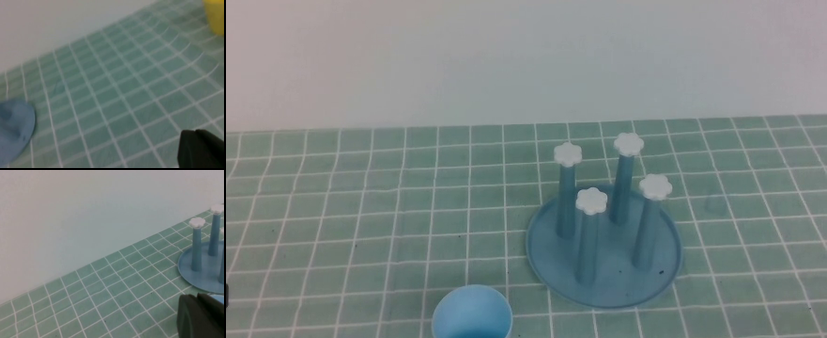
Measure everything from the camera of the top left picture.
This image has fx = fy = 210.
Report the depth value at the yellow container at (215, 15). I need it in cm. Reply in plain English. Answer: Its depth is about 41.1 centimeters.
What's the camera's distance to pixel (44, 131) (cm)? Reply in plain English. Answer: Roughly 40.7 centimeters.
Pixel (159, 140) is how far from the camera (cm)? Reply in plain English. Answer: Its depth is about 33.3 centimeters.
